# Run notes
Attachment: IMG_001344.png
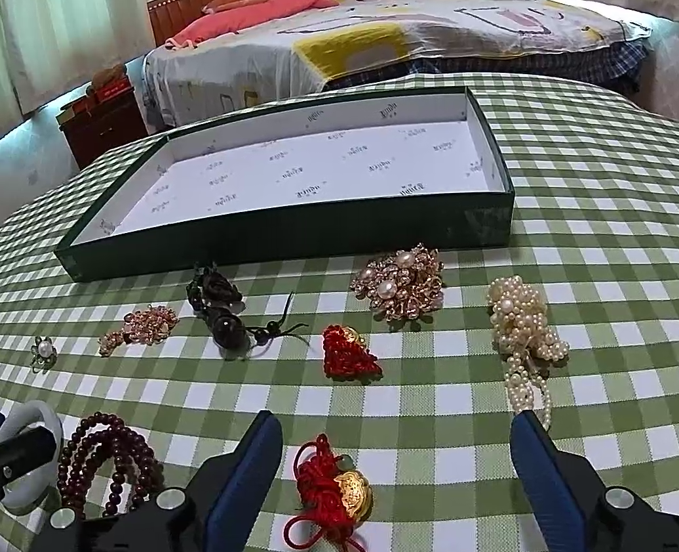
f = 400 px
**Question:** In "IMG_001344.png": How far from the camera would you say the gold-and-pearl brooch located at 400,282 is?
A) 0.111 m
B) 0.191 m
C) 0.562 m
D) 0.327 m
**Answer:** B

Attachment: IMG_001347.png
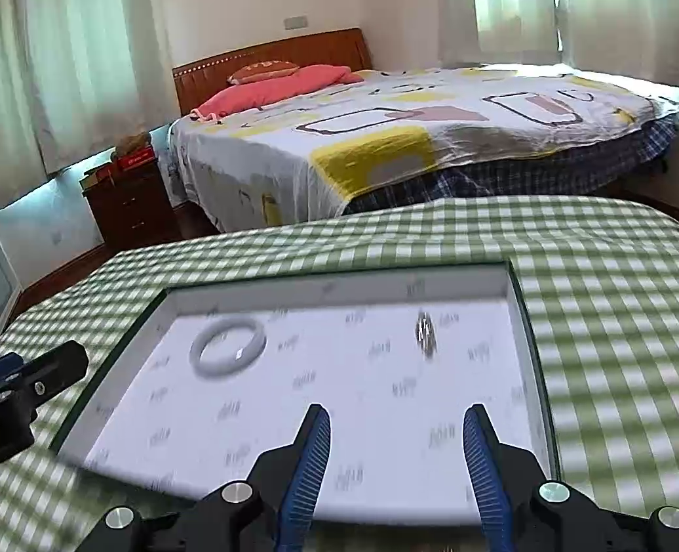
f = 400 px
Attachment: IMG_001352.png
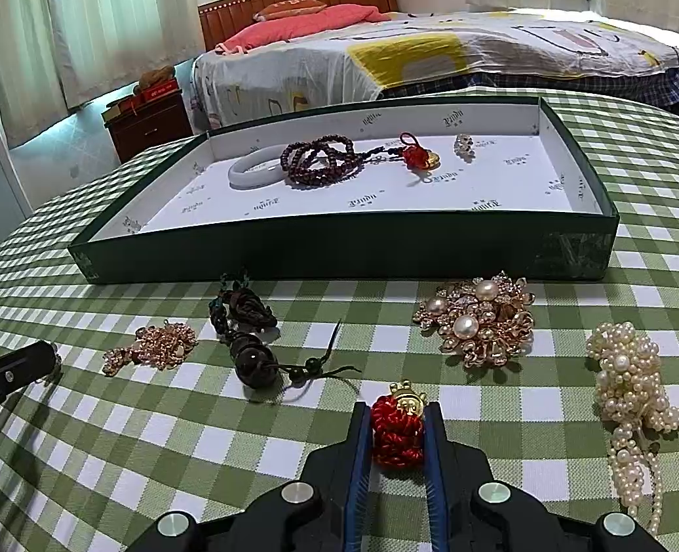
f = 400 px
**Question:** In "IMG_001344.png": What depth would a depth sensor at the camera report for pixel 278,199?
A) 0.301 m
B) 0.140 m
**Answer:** A

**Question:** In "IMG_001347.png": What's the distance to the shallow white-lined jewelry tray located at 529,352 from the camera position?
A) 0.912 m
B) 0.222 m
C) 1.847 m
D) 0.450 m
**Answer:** B

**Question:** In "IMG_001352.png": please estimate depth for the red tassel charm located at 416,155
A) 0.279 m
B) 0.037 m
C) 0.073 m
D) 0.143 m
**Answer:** A

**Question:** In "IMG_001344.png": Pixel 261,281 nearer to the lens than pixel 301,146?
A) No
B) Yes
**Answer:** B

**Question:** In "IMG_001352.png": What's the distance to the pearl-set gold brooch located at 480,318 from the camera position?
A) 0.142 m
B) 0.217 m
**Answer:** A

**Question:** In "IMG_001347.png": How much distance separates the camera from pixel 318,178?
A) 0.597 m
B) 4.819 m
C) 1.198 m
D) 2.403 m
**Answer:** A

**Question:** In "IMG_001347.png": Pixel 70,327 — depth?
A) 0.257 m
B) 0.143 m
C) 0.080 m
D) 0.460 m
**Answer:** D

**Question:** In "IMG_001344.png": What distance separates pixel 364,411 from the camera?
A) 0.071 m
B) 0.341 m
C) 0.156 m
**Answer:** C

